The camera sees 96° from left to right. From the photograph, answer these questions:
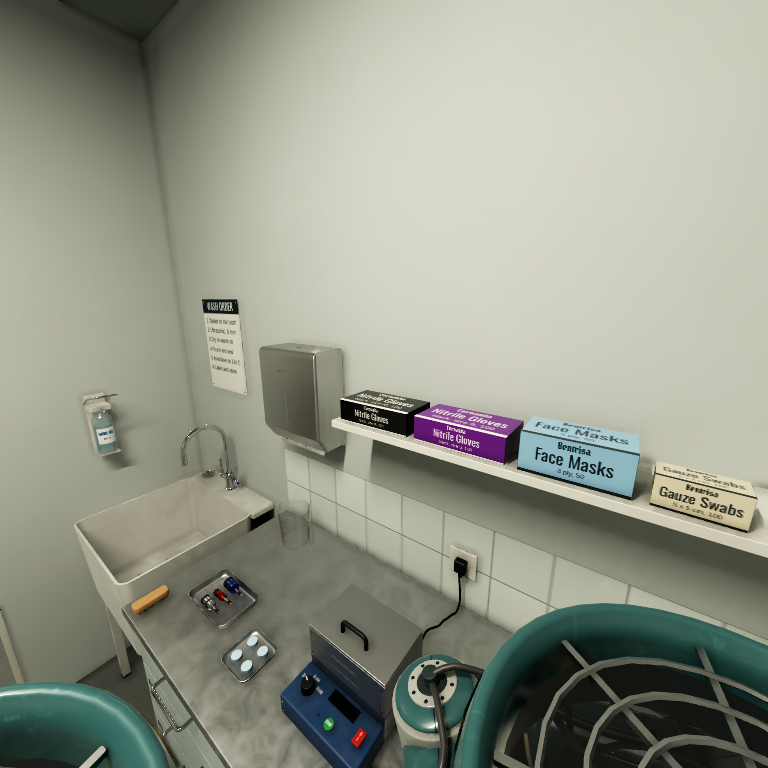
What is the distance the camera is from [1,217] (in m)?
1.238

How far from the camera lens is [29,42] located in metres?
1.233

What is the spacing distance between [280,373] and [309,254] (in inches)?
16.02

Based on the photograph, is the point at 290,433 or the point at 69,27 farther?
the point at 69,27

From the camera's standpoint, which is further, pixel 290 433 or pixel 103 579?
pixel 103 579

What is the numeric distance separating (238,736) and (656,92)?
58.02 inches

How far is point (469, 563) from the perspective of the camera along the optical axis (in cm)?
97.7

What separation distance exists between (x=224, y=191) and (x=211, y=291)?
0.424m

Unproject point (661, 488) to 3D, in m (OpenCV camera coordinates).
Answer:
(0.429, 0.161, 0.527)

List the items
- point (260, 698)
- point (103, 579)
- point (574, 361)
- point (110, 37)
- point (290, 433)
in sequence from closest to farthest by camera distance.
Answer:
point (574, 361) → point (260, 698) → point (290, 433) → point (103, 579) → point (110, 37)

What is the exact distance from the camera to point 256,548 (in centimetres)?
128.2

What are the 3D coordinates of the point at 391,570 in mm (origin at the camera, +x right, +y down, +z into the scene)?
(26, 643, 1176)

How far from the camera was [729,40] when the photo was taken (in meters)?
0.517

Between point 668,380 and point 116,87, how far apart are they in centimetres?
222.6

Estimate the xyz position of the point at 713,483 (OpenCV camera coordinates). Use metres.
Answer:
(0.482, 0.146, 0.499)

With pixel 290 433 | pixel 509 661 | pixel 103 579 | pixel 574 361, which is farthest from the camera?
pixel 103 579

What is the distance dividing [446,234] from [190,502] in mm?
1822

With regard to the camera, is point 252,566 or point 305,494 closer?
point 252,566

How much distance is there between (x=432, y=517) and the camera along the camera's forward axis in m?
1.039

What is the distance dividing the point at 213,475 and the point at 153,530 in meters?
0.353

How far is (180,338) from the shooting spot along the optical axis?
70.09 inches

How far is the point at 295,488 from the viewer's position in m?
1.451

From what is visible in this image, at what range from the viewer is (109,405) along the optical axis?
1505mm
